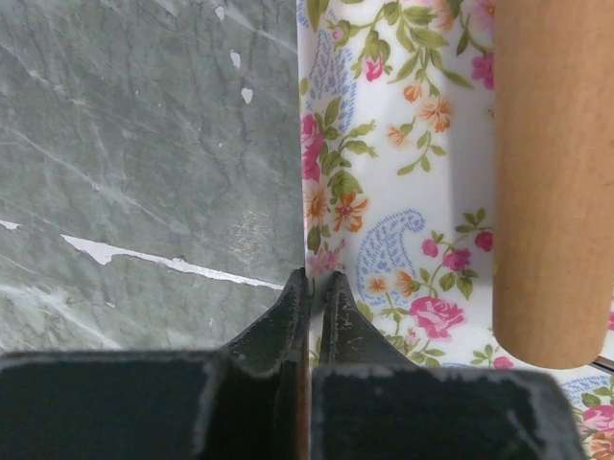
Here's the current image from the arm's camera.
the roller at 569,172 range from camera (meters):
0.086
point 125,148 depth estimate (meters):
0.150
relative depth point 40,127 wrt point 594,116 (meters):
0.073
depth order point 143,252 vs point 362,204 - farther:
point 143,252
